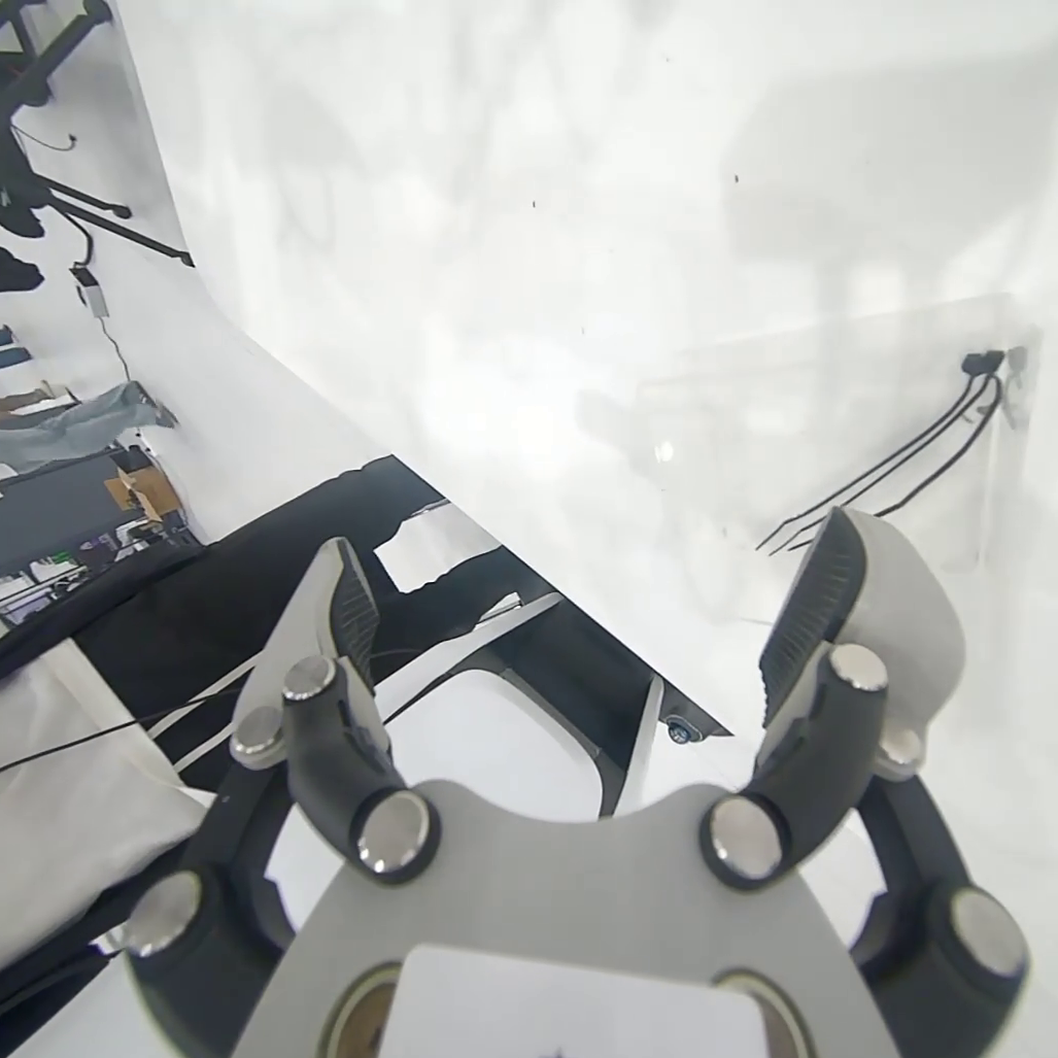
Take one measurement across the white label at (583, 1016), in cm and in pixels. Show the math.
Real span ≈ 3.6 cm
Endpoints: (389, 1016), (760, 1016)
Apparent span = 760 − 389 = 371 px
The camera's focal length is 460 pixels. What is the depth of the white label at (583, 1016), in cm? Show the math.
Distance = focal length × real span ÷ apparent span = 460 × 3.6 ÷ 371 = 4.5 cm
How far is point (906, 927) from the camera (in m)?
0.061
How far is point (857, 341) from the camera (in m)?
0.137
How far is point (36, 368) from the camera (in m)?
3.358
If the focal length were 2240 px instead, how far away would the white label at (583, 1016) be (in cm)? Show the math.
Distance = focal length × real span ÷ apparent span = 2240 × 3.6 ÷ 371 = 21.7 cm
